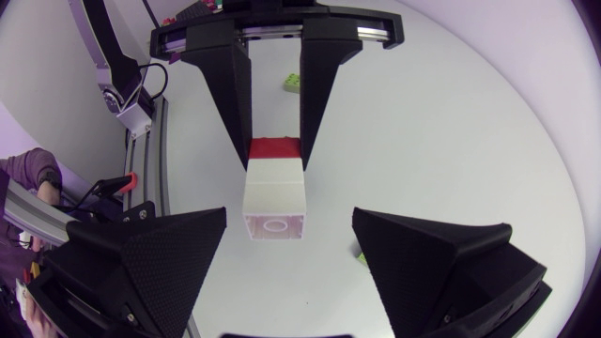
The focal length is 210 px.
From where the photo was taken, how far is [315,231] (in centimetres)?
25.3

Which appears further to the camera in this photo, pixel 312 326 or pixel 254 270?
pixel 254 270

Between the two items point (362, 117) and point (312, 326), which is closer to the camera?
point (312, 326)

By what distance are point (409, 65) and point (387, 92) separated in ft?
0.404

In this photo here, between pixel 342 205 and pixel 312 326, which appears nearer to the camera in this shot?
pixel 312 326

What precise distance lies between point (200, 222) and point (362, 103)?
0.329 metres

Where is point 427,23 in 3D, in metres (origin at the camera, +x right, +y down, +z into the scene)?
(0.450, -0.450, 0.499)

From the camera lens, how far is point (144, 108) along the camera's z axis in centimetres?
33.1

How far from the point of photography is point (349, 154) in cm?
30.0

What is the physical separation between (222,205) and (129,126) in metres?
0.260

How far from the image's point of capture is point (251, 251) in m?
0.250

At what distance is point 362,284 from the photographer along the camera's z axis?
209 mm

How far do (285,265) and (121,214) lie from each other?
26.1cm

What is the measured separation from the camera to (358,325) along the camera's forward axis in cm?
18.3

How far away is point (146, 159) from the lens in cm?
31.1

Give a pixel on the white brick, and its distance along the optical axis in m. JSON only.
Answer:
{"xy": [274, 198], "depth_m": 0.103}

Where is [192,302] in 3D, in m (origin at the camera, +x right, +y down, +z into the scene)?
(-0.042, 0.062, 0.068)

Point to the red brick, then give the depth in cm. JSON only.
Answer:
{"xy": [276, 147], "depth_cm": 13.0}

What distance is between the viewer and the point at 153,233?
0.052 m
